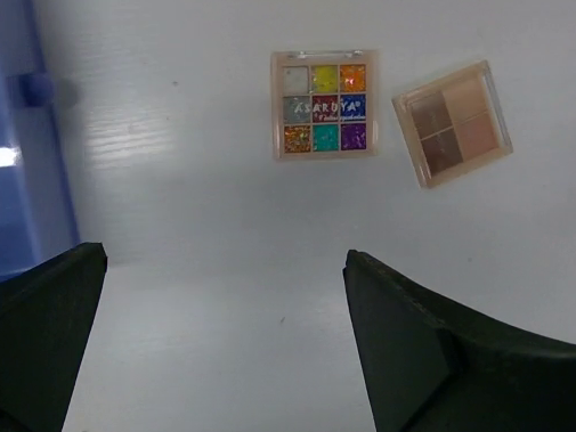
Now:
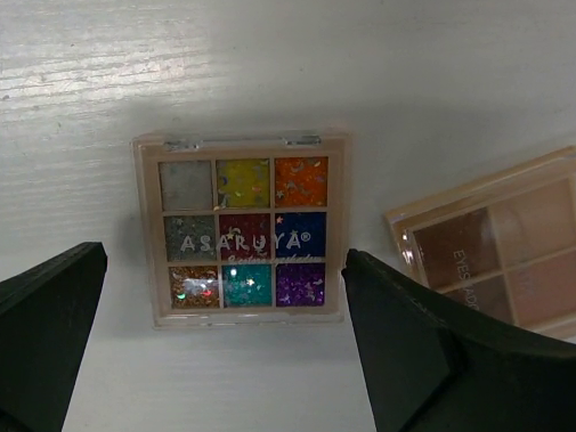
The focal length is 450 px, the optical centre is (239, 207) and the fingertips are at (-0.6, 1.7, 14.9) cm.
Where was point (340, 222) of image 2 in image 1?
[372, 99]
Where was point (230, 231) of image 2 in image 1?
[317, 105]
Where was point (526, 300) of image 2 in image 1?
[466, 142]
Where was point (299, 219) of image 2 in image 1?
[352, 98]
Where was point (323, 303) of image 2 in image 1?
[365, 148]
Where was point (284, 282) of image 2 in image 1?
[345, 134]
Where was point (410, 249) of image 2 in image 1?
[407, 114]
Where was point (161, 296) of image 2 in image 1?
[280, 145]
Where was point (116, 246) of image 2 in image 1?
[256, 115]
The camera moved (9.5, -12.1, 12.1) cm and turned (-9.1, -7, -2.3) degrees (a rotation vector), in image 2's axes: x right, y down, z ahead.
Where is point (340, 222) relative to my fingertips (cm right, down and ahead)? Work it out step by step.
In image 1: (372, 99)
Lens distortion: small
Corrected for the turn = (372, 99) rotated by (9.1, 7, 2.3) degrees = (450, 20)
Shift in y = 20 − 222 = -202 px
Pixels from centre = 20 − 207 = -187 px
Depth = (focal length × move down − pixels from centre × move ahead) ÷ shift = (450 × (-12.1) − (-187) × 12.1) ÷ (-202) = (-5445 − (-2262.7)) ÷ (-202) = -3182.3 ÷ (-202) = 15.8 cm
Right of the camera = (x − centre x) × depth ÷ focal length = (340 − 239) × 15.8 ÷ 450 = 3.5 cm
Down from the camera = (y − centre y) × depth ÷ focal length = (222 − 207) × 15.8 ÷ 450 = 0.5 cm
From the fingertips = (right, down, depth) − fingertips = (3.5, 0.5, 15.8) − (-0.6, 1.7, 14.9) = (4.1, -1.2, 0.9) cm
Is that point where the fingertips would close? maybe
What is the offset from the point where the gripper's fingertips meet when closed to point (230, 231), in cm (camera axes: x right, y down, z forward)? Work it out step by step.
In image 1: (317, 105)
Lens distortion: small
Corrected for the turn = (317, 105) rotated by (9.1, 7, 2.3) degrees = (387, 26)
Shift in y = 26 − 231 = -205 px
Pixels from centre = 26 − 207 = -181 px
Depth = (focal length × move down − pixels from centre × move ahead) ÷ shift = (450 × (-12.1) − (-181) × 12.1) ÷ (-205) = (-5445 − (-2190.1)) ÷ (-205) = -3254.9 ÷ (-205) = 15.9 cm
Right of the camera = (x − centre x) × depth ÷ focal length = (230 − 239) × 15.9 ÷ 450 = -0.3 cm
Down from the camera = (y − centre y) × depth ÷ focal length = (231 − 207) × 15.9 ÷ 450 = 0.8 cm
From the fingertips = (right, down, depth) − fingertips = (-0.3, 0.8, 15.9) − (-0.6, 1.7, 14.9) = (0.3, -0.9, 1.0) cm
Is that point where the fingertips would close? maybe
